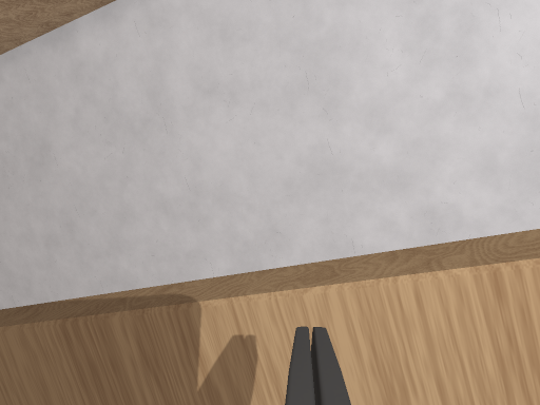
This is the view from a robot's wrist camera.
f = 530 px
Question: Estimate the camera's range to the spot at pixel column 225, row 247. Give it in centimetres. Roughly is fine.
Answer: 95

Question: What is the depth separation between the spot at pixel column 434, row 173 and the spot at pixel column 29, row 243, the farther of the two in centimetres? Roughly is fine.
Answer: 37

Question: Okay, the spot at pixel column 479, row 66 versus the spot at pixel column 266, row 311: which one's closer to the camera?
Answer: spot at pixel column 266, row 311

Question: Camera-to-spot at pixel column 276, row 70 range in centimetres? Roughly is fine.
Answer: 82

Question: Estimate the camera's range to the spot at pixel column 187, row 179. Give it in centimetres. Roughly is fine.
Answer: 94

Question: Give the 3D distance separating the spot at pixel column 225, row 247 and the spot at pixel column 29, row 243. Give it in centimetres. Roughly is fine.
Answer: 48

